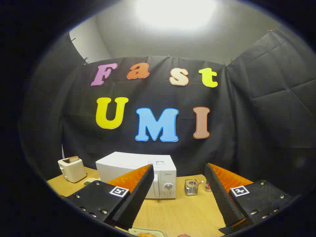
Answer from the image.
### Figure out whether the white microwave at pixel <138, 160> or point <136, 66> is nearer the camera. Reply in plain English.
Between point <136, 66> and the white microwave at pixel <138, 160>, the one more in the foreground is the white microwave at pixel <138, 160>.

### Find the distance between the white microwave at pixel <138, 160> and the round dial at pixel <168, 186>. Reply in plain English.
Measured point to point, the white microwave at pixel <138, 160> and the round dial at pixel <168, 186> are 22.5 cm apart.

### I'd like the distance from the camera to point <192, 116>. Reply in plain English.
From where the picture was taken, point <192, 116> is about 84.3 cm away.

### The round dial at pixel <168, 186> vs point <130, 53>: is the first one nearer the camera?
Yes

